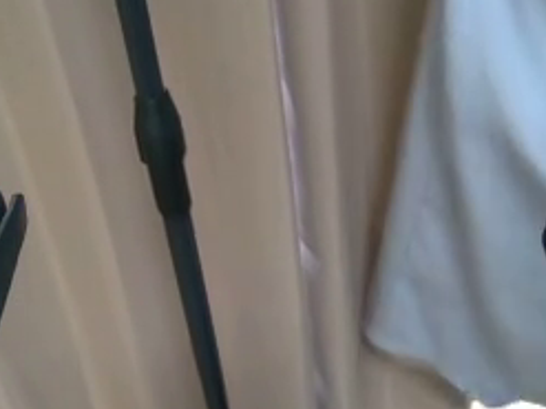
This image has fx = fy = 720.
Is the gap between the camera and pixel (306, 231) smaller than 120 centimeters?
Yep.

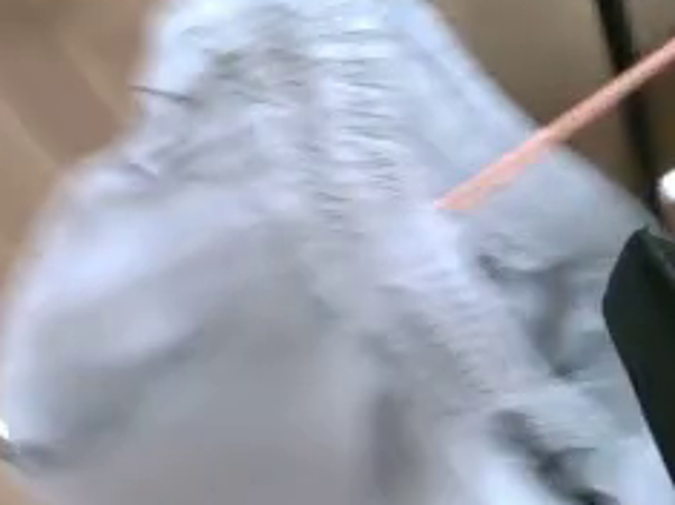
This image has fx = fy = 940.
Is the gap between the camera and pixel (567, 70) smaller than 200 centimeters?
Yep.

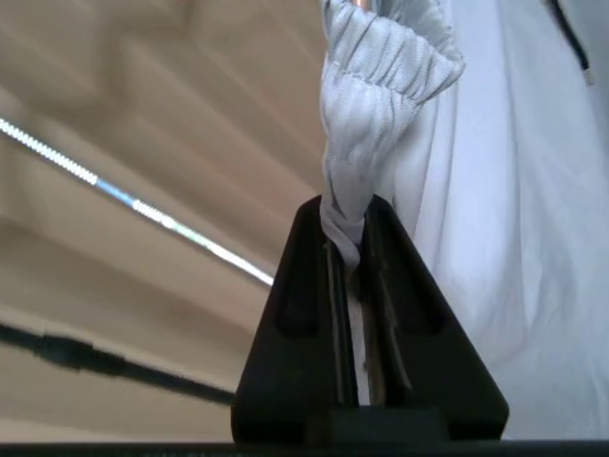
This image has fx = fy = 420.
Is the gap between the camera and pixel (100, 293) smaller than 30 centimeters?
Nope.

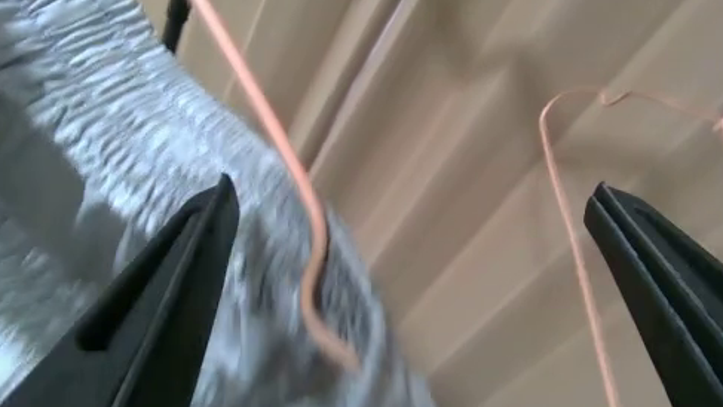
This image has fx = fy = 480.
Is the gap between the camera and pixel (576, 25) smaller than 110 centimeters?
Yep.

